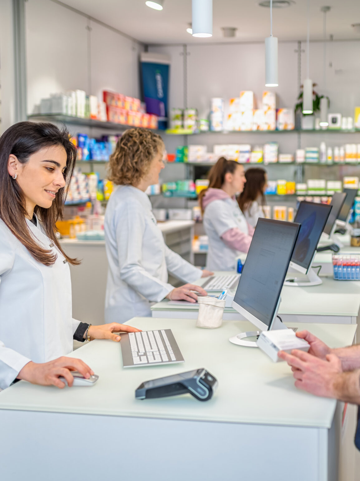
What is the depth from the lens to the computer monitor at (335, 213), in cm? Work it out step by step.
Edge pixels: (340, 192), (324, 233)
Physical size parallel to the image plane ≈ 40.3 cm
Size in pixels = √((340 - 324)² + (233 - 192)²) = 44 px
Focal length ≈ 640 px
Distance from the camera = focal length · physical size / size in pixels = 640 · 40.3 / 44 = 586.2 cm
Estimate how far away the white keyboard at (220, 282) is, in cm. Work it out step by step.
Edge pixels: (201, 285), (237, 282)
Physical size parallel to the image plane ≈ 19.5 cm
Size in pixels = √((237 - 201)² + (285 - 282)²) = 36 px
Distance from the camera = focal length · physical size / size in pixels = 640 · 19.5 / 36 = 346.7 cm
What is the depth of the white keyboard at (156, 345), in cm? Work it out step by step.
Edge pixels: (121, 350), (178, 345)
Physical size parallel to the image plane ≈ 19.0 cm
Size in pixels = √((178 - 121)² + (350 - 345)²) = 57 px
Distance from the camera = focal length · physical size / size in pixels = 640 · 19.0 / 57 = 213.3 cm
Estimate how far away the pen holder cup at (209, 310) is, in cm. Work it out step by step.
Edge pixels: (209, 296), (209, 328)
Physical size parallel to the image plane ≈ 12.5 cm
Size in pixels = 328 - 296 = 32 px
Distance from the camera = focal length · physical size / size in pixels = 640 · 12.5 / 32 = 250.0 cm
